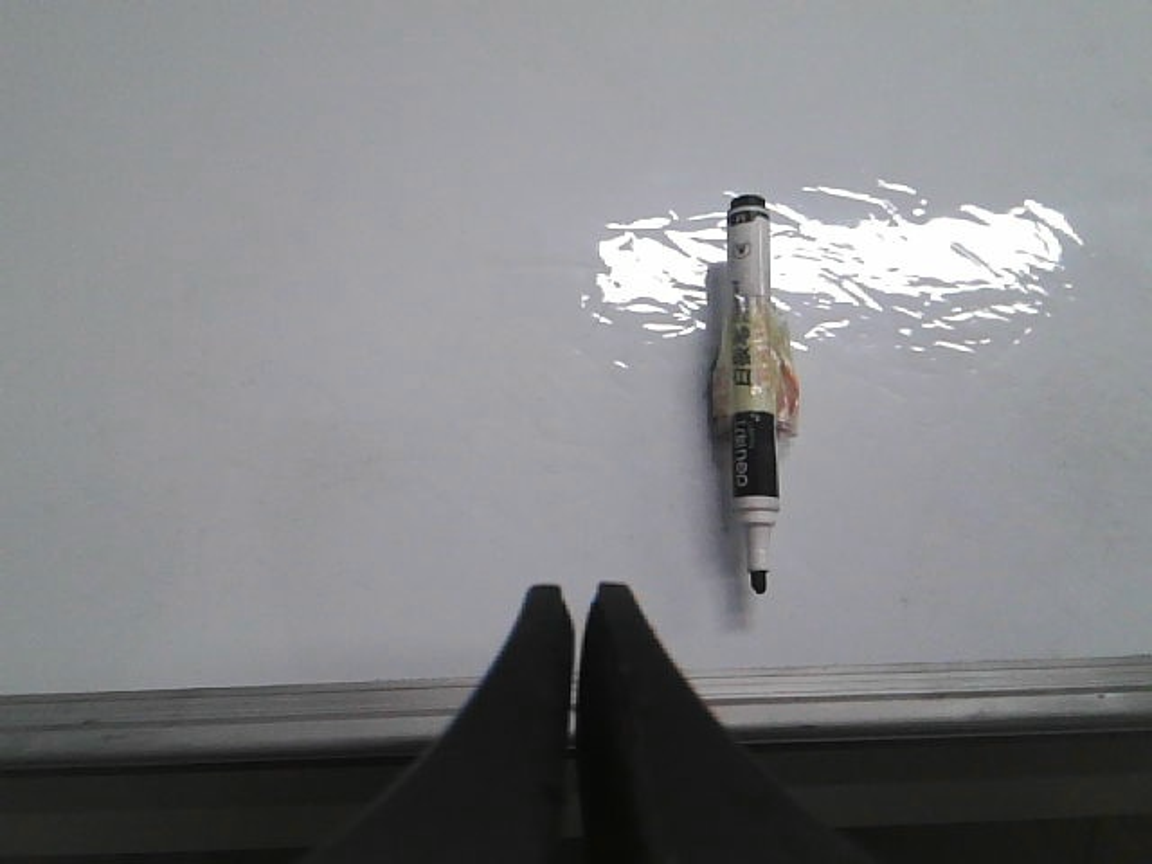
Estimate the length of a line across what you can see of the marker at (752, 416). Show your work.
Real size ≈ 13.6 cm
Endpoints: (745, 195), (759, 592)
Apparent size = sqrt((759 - 745)^2 + (592 - 195)^2) = 397 px
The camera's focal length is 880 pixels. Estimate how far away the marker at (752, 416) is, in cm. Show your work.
Distance from the camera = focal length * real size / apparent size = 880 * 13.6 / 397 = 30.1 cm
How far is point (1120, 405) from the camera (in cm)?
32.7
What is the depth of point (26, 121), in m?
0.350
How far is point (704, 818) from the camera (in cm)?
6.7
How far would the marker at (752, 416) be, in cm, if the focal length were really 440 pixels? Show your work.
Distance from the camera = focal length * real size / apparent size = 440 * 13.6 / 397 = 15.1 cm
